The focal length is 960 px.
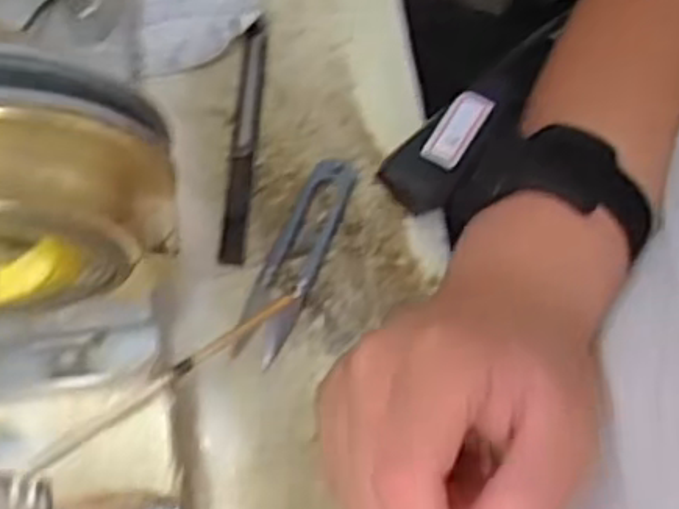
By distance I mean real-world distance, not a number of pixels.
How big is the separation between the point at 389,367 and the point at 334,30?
203mm

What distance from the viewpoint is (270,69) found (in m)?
0.46

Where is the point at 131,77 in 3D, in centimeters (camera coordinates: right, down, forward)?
(-9.9, -8.4, 45.4)

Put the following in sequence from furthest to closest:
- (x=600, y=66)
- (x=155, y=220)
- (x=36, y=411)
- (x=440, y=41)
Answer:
(x=440, y=41) > (x=600, y=66) > (x=36, y=411) > (x=155, y=220)

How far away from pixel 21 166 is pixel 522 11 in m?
0.42

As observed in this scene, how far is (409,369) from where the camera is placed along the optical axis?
30.6cm

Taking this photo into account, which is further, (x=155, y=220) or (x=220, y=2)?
(x=220, y=2)

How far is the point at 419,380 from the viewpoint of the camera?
303mm

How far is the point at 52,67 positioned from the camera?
0.25 meters

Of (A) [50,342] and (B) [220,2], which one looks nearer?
(A) [50,342]

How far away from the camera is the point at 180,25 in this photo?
463 millimetres

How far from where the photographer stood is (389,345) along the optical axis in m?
0.33

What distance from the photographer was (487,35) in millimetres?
585

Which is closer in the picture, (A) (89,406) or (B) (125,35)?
(A) (89,406)

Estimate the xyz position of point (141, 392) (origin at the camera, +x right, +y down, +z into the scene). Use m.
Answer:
(-0.078, 0.054, 0.371)

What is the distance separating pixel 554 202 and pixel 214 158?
0.518ft

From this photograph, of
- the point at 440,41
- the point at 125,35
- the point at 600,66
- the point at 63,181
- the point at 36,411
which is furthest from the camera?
the point at 440,41

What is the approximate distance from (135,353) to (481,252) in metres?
0.15

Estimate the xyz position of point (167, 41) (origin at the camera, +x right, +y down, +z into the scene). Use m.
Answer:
(-0.083, -0.103, 0.462)

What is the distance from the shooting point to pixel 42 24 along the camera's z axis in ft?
1.42

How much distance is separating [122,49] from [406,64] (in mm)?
136

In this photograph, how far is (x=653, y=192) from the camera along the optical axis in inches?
15.54

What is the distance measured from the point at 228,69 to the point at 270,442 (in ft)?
0.58
